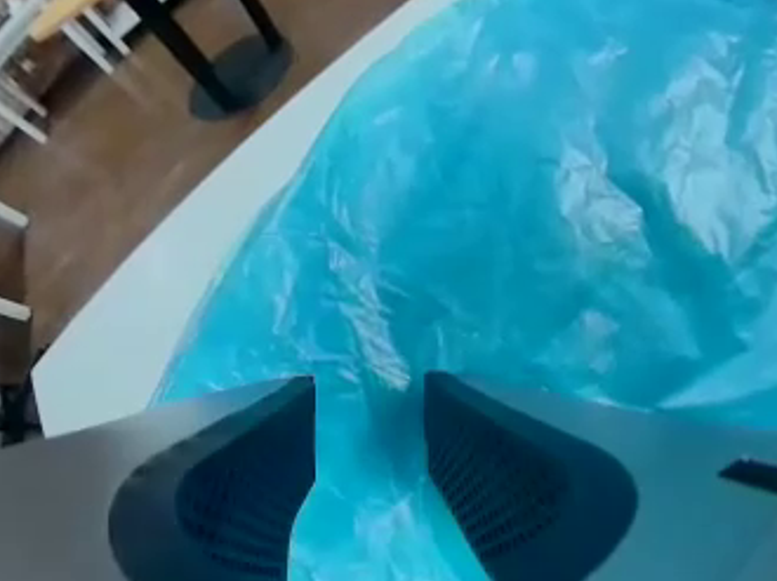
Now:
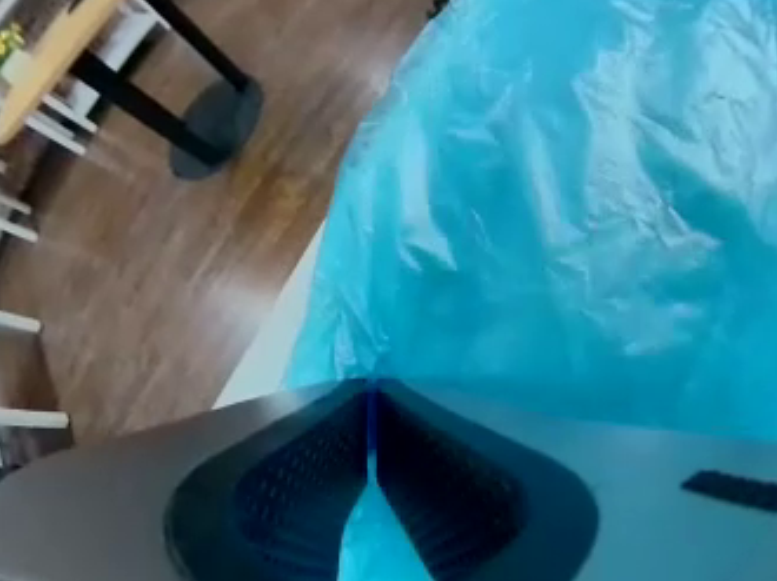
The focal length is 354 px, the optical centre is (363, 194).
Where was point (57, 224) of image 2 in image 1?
[68, 132]
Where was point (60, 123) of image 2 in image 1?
[94, 38]
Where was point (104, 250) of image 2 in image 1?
[106, 166]
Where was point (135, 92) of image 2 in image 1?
[174, 27]
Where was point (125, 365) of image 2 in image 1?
[98, 277]
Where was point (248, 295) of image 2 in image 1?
hidden
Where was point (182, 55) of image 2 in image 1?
[226, 2]
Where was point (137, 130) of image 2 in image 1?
[167, 62]
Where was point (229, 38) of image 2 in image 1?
out of view
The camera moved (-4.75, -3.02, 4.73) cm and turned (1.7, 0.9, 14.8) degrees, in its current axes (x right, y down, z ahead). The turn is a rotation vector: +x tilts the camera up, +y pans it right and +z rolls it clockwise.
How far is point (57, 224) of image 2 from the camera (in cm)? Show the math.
Match in image 1: (68, 132)
Lens distortion: too large to triangulate
Depth ≈ 193.7 cm
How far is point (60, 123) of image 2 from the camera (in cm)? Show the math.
Match in image 1: (94, 38)
Lens distortion: too large to triangulate
Depth ≈ 233.4 cm
